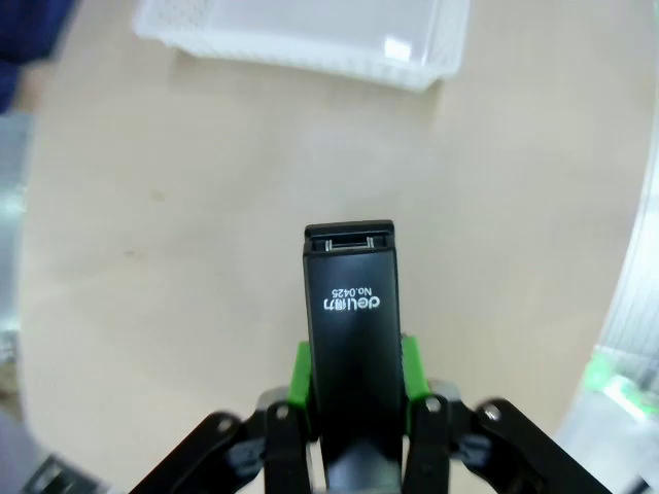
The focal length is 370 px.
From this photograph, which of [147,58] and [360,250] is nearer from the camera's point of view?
[360,250]

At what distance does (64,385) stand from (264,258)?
0.296 m

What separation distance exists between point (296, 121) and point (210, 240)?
117mm

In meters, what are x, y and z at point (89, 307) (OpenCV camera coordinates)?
(-0.245, 0.041, 0.311)

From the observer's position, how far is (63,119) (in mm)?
282

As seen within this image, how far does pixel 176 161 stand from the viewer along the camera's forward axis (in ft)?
0.926

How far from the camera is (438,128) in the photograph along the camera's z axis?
265 millimetres

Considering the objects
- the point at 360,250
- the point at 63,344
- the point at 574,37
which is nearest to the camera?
the point at 360,250

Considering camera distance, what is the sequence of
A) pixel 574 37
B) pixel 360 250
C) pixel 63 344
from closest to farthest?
pixel 360 250
pixel 574 37
pixel 63 344

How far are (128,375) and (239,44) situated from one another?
0.311 m

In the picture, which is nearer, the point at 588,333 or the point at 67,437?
the point at 588,333

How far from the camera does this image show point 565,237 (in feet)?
0.885

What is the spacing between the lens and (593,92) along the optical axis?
0.807ft

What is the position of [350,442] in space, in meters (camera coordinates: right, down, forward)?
(0.005, 0.059, 0.115)

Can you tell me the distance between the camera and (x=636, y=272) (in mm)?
402

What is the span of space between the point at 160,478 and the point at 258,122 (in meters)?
0.258

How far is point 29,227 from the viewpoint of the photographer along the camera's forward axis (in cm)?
30.4

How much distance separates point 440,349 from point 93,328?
1.083ft

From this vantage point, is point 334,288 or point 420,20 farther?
point 420,20

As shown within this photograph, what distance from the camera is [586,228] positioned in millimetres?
267

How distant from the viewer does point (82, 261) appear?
11.95 inches

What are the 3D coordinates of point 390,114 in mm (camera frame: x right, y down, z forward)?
(41, -115, 266)

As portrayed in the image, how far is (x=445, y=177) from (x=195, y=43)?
0.216 m
